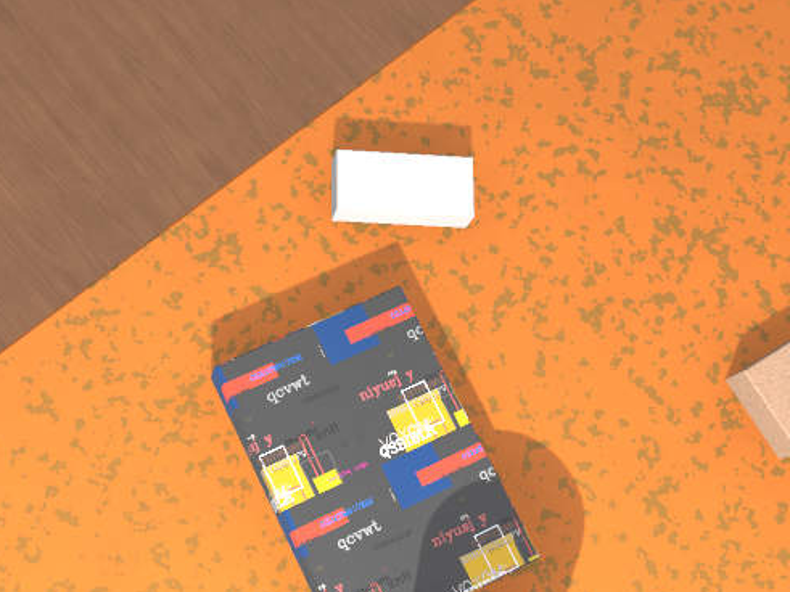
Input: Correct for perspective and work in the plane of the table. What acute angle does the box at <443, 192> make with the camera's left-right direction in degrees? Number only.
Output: 1
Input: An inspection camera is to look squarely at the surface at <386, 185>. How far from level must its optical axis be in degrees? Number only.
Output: 90
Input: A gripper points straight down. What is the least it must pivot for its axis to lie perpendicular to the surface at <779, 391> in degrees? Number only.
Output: 0
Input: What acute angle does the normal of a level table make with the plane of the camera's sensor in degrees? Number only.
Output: 70
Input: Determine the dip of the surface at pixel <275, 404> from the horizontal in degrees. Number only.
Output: 0
